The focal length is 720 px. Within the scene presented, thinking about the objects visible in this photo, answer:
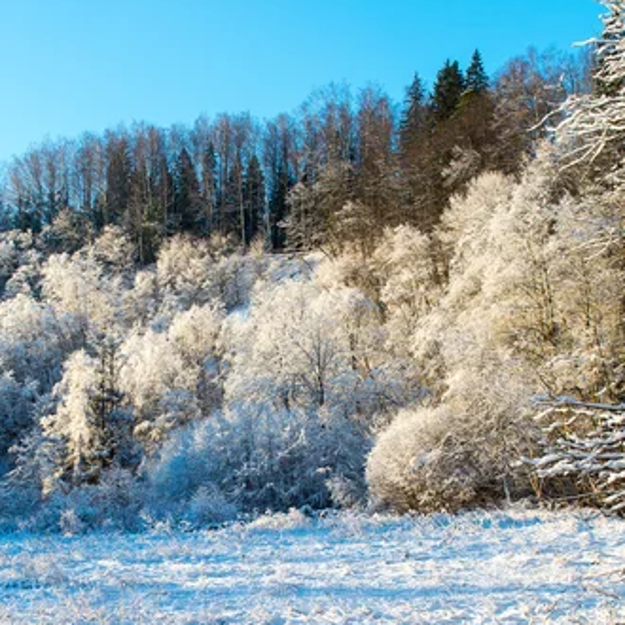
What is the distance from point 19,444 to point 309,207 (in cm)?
3003

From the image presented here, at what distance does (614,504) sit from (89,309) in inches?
1847

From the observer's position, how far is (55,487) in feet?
94.0

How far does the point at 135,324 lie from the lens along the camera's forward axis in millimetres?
46083

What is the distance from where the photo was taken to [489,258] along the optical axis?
26682 millimetres

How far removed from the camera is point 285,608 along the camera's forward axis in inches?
389

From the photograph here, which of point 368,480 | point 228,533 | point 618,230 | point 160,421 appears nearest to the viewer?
point 618,230

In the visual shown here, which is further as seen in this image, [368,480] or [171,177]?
[171,177]

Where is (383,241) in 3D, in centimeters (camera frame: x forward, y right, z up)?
(3945, 378, 393)

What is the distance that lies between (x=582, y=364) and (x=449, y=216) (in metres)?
13.0

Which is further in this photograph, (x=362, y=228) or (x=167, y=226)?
(x=167, y=226)

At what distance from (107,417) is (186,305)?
20296 millimetres

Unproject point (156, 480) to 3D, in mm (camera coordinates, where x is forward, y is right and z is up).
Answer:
(26864, -5843, -6169)

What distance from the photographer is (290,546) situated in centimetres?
1647

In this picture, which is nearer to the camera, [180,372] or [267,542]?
[267,542]

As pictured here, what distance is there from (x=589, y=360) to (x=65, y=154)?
2598 inches

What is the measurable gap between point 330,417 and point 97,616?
18.8 metres

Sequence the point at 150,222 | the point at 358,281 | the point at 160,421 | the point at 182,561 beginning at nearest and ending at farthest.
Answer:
the point at 182,561, the point at 160,421, the point at 358,281, the point at 150,222

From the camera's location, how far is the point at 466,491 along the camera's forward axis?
21912mm

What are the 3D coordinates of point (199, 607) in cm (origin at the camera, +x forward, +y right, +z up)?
(1030, -160, -406)

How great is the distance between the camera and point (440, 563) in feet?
42.8

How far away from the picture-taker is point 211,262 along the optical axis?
184 ft

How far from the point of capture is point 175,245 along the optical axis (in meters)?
57.1
